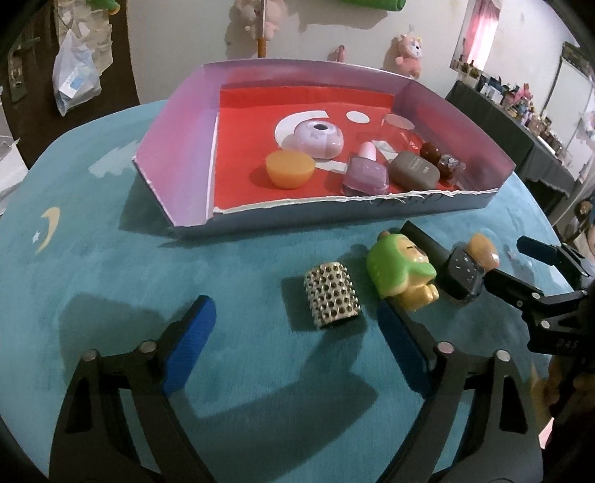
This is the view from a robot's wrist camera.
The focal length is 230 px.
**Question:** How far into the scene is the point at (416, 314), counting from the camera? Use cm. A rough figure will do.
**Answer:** 13

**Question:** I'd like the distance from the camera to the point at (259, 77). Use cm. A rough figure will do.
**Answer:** 24

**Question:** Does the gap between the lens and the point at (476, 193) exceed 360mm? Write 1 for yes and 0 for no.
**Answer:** 0

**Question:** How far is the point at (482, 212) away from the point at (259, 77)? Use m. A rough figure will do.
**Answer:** 0.31

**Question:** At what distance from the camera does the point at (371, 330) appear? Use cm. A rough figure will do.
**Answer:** 12

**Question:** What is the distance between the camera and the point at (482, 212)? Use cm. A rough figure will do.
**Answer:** 19

